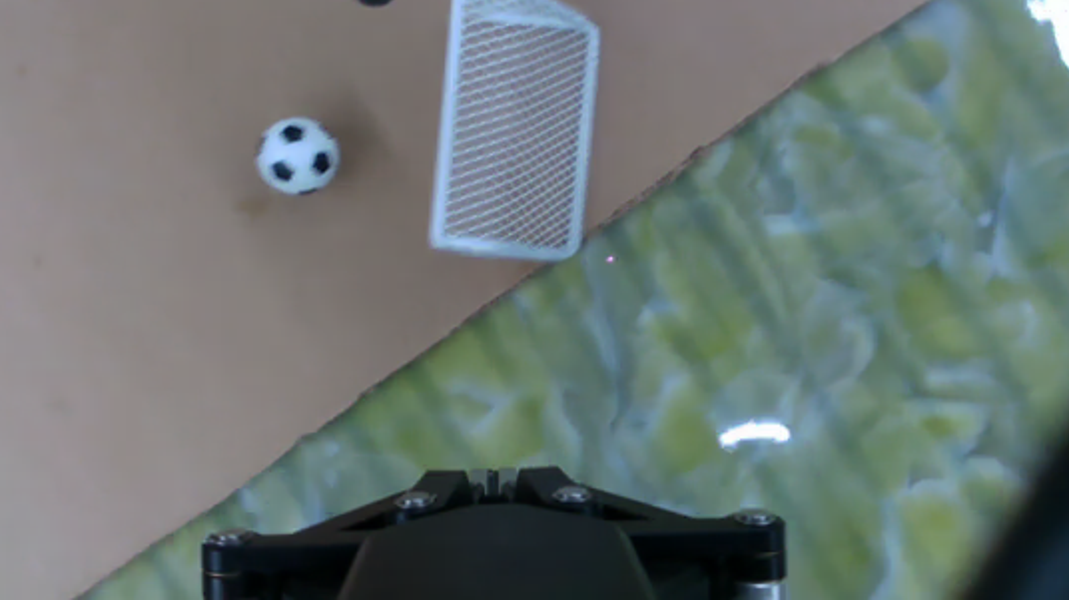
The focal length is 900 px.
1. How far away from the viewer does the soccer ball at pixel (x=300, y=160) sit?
I'd estimate 15.8 in.
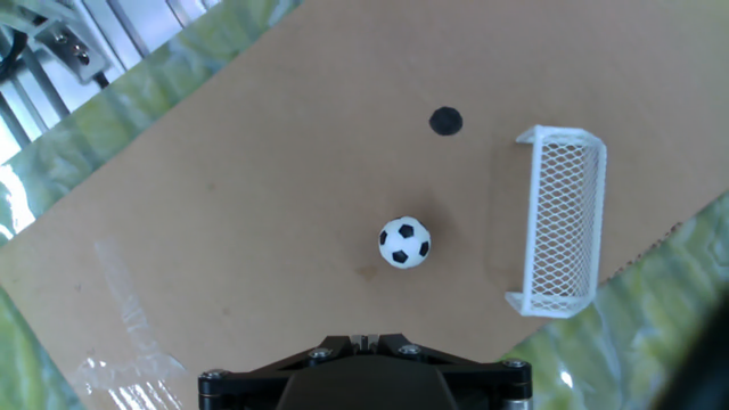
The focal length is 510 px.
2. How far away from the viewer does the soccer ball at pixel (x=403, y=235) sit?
I'd estimate 13.3 in.
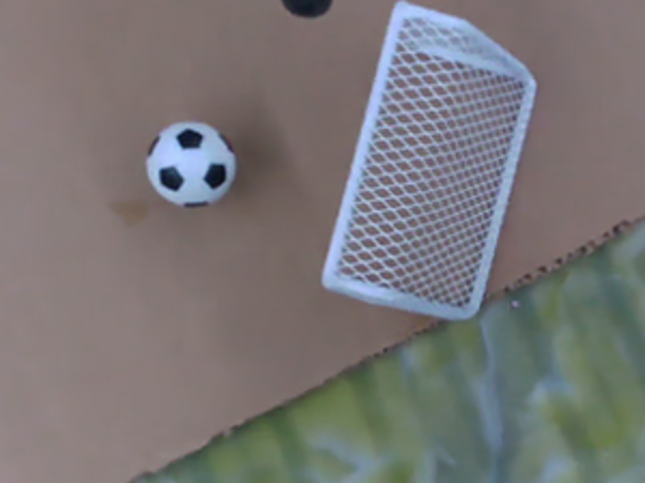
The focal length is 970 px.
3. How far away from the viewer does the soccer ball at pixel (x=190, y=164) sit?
I'd estimate 15.6 in.
